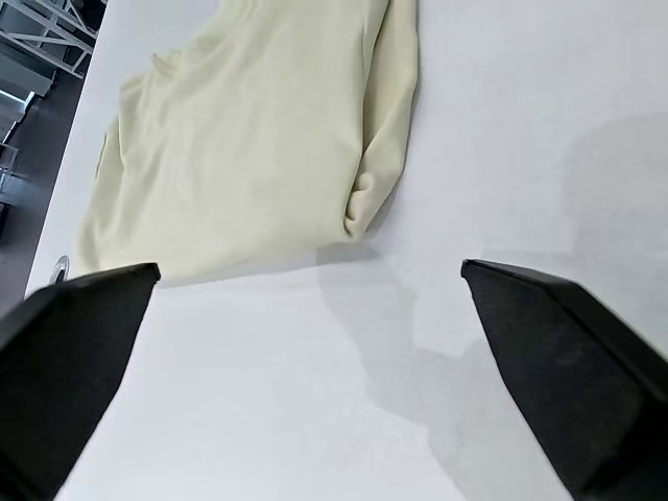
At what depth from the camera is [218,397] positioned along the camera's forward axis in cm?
20.7

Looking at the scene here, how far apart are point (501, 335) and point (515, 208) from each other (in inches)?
2.77

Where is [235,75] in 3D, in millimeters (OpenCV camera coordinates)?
(-81, -157, 262)

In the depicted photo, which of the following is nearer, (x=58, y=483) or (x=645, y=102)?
(x=58, y=483)

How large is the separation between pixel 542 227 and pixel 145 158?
14.15 inches

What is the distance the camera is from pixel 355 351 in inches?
6.28

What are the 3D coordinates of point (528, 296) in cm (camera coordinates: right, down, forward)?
(4.2, 0.7, 6.9)

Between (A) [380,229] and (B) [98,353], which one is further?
(A) [380,229]

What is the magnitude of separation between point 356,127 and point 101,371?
0.489ft

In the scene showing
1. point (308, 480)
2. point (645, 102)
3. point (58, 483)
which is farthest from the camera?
point (308, 480)

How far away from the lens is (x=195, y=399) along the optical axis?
0.217m

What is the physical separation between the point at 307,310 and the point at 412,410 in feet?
0.251

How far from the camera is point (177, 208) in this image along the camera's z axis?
10.61 inches

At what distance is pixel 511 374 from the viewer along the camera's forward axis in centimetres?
7.9

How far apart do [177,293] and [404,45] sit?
0.230 metres

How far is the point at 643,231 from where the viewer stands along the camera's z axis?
10.7 centimetres

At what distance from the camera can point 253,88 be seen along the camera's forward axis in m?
0.241

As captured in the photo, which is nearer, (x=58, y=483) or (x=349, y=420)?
(x=58, y=483)

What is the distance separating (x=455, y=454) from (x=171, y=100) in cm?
38.2

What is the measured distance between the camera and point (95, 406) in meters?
0.073

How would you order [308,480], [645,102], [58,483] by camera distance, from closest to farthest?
[58,483] < [645,102] < [308,480]

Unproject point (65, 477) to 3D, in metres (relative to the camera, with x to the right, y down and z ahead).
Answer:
(-0.054, 0.043, 0.062)

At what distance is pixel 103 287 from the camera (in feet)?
0.247
